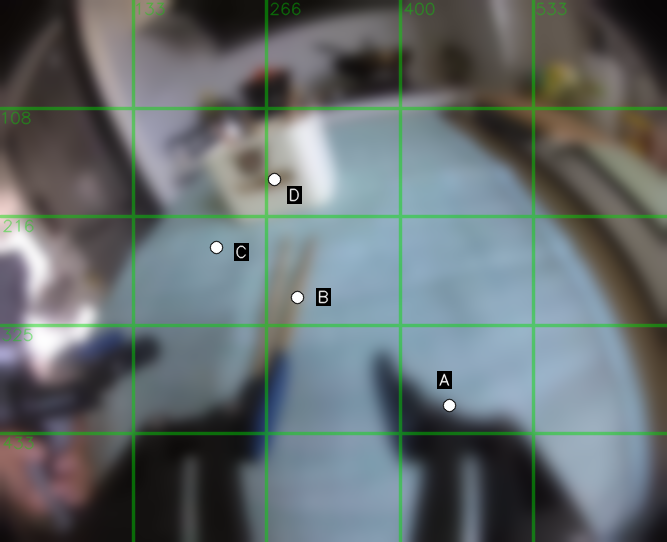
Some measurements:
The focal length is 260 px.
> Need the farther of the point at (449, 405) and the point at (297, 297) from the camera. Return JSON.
{"answer": "point at (297, 297)"}
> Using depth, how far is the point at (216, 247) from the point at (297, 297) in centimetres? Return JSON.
{"answer_cm": 20.3}
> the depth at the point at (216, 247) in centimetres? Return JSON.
{"answer_cm": 36.1}
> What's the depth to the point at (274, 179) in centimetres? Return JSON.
{"answer_cm": 31.2}
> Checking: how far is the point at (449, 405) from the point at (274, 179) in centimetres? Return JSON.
{"answer_cm": 31.7}
